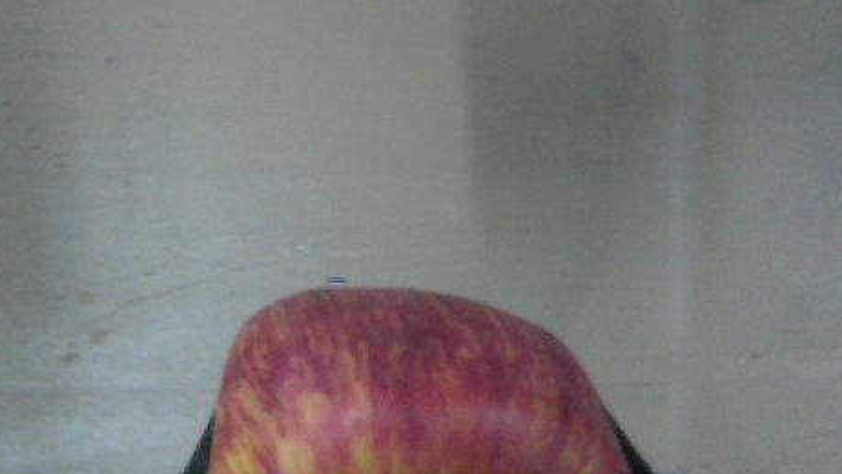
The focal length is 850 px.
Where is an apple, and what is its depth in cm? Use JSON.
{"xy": [400, 427], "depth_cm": 11.3}
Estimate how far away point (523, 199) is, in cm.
27.3
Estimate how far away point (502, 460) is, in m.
0.113
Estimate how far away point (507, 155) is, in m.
0.272
